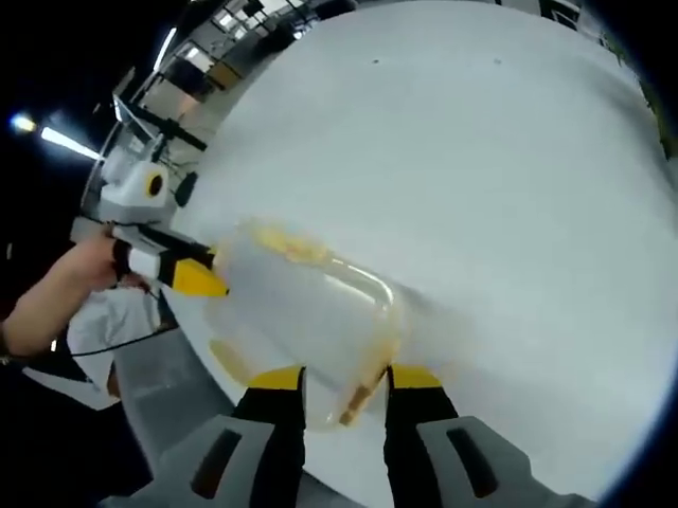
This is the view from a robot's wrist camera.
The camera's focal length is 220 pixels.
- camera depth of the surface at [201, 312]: 0.32 m
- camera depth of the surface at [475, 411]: 0.13 m
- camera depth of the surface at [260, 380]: 0.08 m
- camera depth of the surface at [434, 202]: 0.18 m
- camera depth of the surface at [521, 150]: 0.15 m
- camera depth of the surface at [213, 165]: 0.44 m
